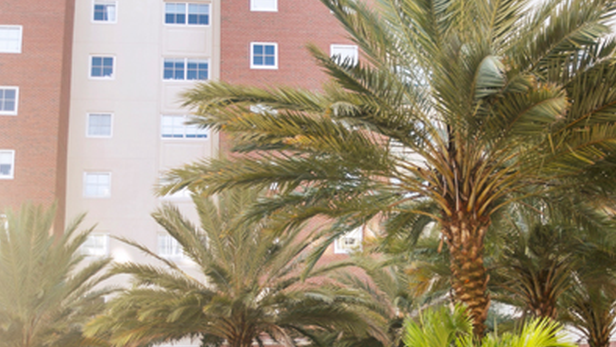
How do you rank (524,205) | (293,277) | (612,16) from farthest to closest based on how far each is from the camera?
(293,277)
(524,205)
(612,16)

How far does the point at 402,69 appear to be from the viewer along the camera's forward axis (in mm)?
14198

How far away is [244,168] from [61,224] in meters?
28.6

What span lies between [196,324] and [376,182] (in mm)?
11021

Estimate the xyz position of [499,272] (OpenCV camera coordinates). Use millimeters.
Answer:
(3935, 2040, 19252)

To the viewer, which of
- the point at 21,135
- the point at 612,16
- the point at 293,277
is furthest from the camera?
the point at 21,135

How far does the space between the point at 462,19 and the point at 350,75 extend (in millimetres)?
1676

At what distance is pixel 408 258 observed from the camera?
20202 millimetres

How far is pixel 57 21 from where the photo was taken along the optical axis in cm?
4204

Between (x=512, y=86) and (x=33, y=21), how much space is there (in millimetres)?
33815

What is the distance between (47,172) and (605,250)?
27270 mm

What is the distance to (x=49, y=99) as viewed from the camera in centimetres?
4084

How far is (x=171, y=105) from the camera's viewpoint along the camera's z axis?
143 ft

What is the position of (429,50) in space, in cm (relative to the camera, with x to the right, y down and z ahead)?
(166, -167, 1308)

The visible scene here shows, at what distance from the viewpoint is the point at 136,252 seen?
41.6 metres

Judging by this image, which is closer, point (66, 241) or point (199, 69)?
point (66, 241)

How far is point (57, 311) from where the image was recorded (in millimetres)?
27233

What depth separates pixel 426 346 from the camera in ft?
34.0

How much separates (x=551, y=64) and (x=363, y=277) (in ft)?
77.3

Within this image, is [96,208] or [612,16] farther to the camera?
[96,208]

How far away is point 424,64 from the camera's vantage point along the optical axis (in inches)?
533

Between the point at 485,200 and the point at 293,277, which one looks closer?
the point at 485,200

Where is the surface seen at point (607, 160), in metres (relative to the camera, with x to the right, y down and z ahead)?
(4.37, -0.19, 13.75)
